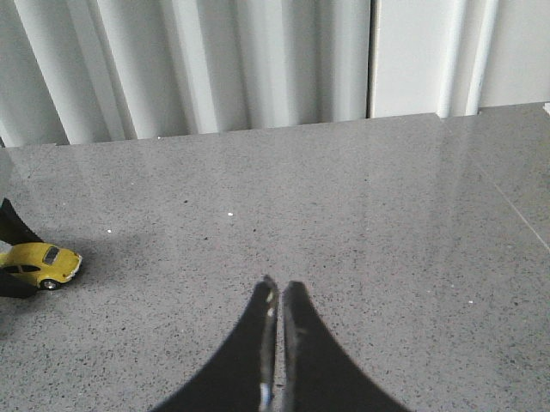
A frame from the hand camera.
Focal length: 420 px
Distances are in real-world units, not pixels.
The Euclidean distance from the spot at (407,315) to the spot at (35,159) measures 0.660 metres.
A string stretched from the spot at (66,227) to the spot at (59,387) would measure 0.247 metres.
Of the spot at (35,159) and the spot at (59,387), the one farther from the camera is the spot at (35,159).
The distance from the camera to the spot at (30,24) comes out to 0.668 metres.
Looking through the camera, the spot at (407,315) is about 0.398 metres away.
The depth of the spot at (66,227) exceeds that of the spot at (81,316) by 0.128 metres.
